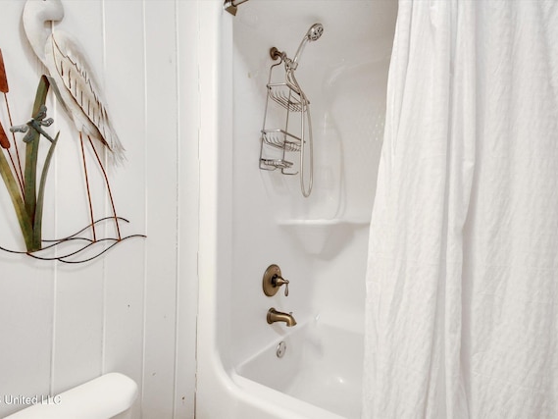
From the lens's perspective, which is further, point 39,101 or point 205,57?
point 205,57

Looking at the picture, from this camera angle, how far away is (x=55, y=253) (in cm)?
74

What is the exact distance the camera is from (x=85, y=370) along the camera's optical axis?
80 cm

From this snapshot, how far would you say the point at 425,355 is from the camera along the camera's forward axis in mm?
691

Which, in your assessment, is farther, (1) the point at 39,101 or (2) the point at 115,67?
(2) the point at 115,67

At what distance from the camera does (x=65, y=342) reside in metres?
0.76

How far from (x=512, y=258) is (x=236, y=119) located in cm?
96

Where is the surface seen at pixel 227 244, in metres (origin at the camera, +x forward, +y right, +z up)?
(1.09, -0.18, -0.12)

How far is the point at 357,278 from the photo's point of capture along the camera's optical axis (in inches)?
68.6

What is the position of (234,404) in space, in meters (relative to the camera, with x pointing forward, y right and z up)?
(0.95, -0.13, -0.58)

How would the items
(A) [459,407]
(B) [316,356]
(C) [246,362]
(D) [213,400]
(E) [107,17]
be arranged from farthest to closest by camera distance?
(B) [316,356], (C) [246,362], (D) [213,400], (E) [107,17], (A) [459,407]

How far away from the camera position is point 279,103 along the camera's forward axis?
147 centimetres

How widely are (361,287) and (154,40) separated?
1457 millimetres

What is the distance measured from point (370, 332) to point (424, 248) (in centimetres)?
26

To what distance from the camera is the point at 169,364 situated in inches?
39.7

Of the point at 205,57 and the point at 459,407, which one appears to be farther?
the point at 205,57

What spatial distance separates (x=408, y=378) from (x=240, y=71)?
3.72 feet

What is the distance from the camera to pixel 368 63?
5.69 ft

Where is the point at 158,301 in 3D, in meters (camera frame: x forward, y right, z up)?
(0.97, -0.36, -0.28)

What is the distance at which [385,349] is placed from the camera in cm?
74

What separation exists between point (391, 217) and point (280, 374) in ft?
3.29

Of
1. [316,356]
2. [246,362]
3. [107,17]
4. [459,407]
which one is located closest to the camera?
[459,407]

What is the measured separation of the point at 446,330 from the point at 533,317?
164mm
